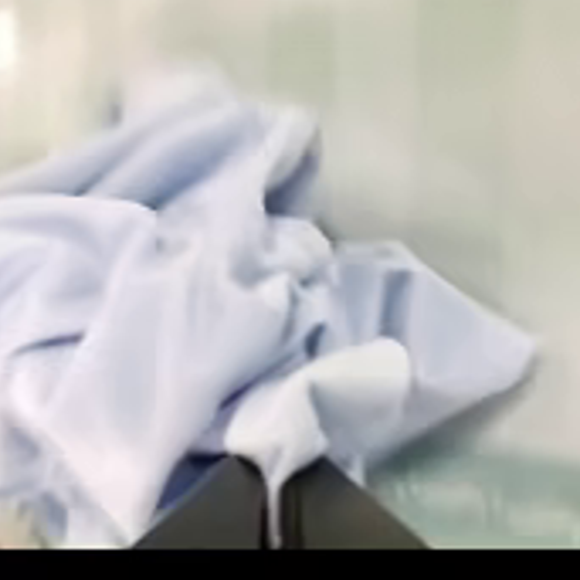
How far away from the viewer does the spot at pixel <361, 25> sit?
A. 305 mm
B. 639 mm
A. 305 mm

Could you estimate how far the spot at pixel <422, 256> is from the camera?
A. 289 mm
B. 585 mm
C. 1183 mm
A. 289 mm

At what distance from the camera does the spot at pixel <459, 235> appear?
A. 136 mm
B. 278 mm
B. 278 mm

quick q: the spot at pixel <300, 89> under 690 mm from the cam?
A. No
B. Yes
B. Yes

